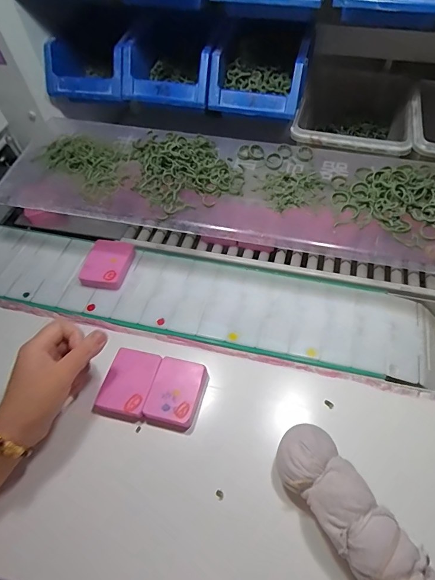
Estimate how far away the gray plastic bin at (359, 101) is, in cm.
57.0
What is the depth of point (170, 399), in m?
0.404
